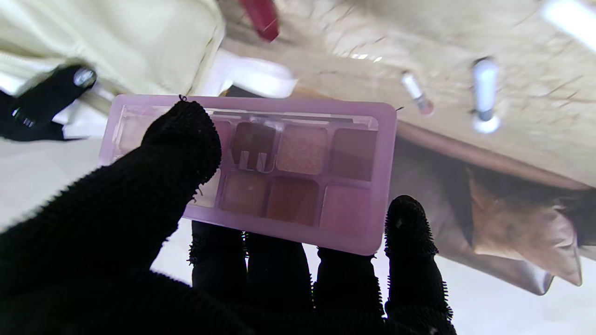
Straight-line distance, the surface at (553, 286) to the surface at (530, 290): 4.0 centimeters.
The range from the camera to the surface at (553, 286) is 44.6 centimeters.
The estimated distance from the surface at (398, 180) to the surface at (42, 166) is 83.9 centimeters.
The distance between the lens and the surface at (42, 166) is 62.4 centimeters.
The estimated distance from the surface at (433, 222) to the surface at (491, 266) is 12.7 centimeters.
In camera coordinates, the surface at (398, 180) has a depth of 49.7 centimeters.
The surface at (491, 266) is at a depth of 46.3 centimeters.
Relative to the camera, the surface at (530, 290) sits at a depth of 45.1 centimeters.
